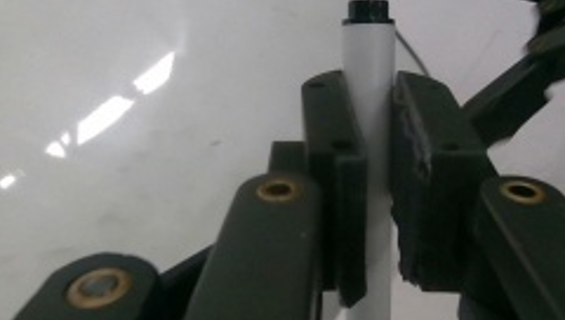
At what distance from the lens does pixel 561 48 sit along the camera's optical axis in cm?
18.6

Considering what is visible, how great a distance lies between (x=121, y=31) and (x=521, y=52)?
315 millimetres

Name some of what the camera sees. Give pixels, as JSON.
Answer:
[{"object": "white marker pen", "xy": [368, 118]}]

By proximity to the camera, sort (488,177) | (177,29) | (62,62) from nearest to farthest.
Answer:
(488,177) < (62,62) < (177,29)

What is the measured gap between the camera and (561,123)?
1.100 ft

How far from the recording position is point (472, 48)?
40.2 centimetres

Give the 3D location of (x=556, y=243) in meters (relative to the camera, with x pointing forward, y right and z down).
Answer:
(0.063, 0.036, 0.011)

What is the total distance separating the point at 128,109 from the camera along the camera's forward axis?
21.0 centimetres

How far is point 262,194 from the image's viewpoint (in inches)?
3.09

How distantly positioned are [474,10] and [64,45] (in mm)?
358

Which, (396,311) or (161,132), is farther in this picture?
(396,311)

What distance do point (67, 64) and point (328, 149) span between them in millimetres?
152

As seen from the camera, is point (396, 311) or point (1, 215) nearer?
point (1, 215)

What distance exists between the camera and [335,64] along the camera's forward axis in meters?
0.272

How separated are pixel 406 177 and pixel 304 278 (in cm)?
4.1

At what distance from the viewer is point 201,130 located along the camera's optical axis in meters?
0.223

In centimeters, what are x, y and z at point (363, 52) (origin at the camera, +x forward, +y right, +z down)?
(10.3, 1.7, -2.2)

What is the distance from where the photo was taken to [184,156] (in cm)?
21.6
